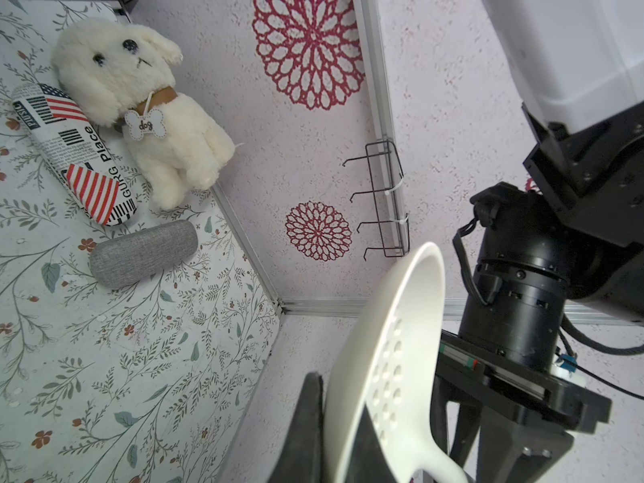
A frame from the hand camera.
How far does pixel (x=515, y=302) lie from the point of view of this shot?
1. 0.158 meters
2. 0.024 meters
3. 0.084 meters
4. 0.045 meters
1
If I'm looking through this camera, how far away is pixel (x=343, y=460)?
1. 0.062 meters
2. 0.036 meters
1
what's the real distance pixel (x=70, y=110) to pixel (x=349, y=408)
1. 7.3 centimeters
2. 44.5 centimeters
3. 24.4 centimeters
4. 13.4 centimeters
2
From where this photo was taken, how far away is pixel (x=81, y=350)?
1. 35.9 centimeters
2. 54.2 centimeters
1
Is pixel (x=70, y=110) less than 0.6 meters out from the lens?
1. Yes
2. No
1
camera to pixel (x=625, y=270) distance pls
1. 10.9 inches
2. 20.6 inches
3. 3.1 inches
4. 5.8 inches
4
